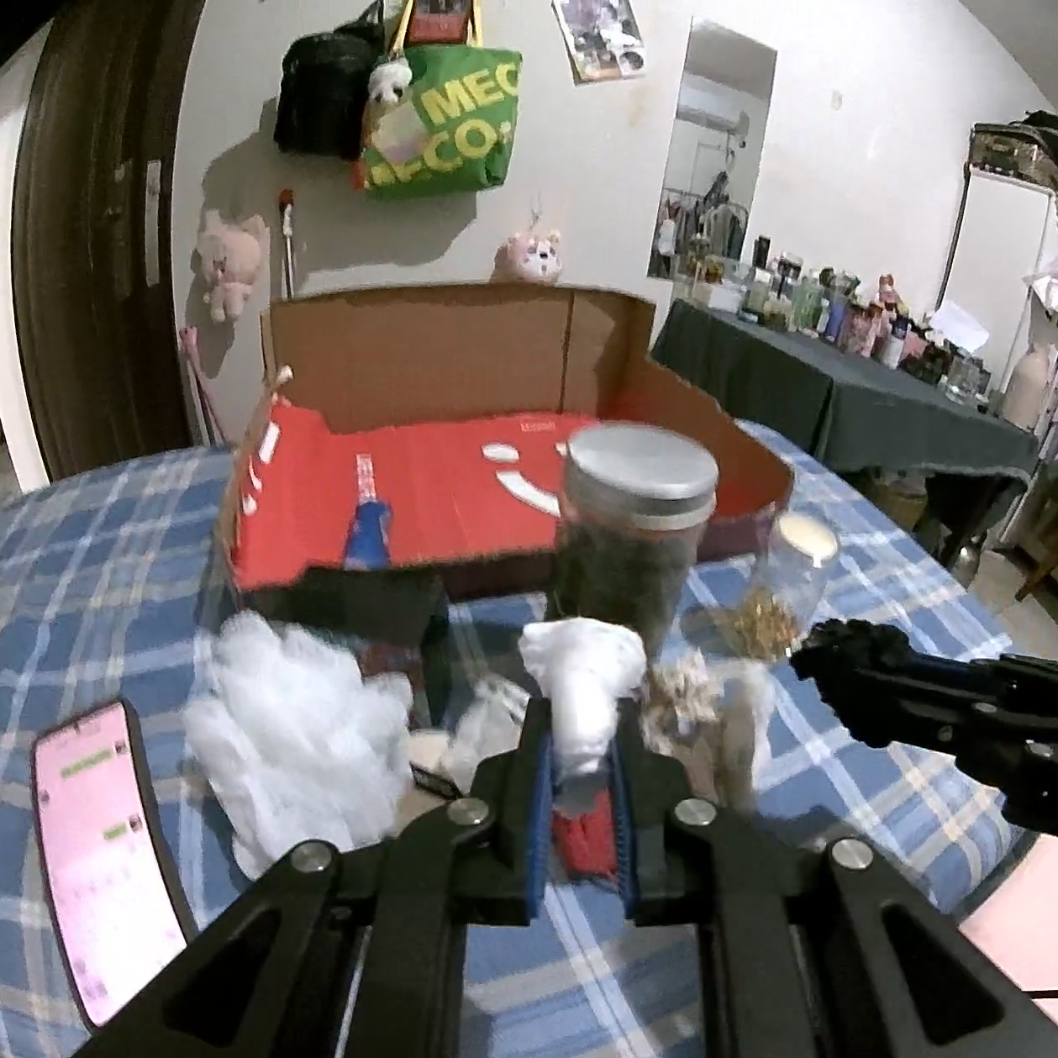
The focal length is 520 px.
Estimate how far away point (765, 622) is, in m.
0.277
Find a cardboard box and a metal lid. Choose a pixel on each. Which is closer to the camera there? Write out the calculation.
Cardboard box: pixel (374, 358), depth ≈ 41.1 cm
Metal lid: pixel (650, 476), depth ≈ 17.1 cm
Compare the depths: 17.1 < 41.1
Closer to the camera: metal lid
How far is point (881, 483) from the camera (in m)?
1.351
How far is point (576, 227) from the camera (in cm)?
110.4
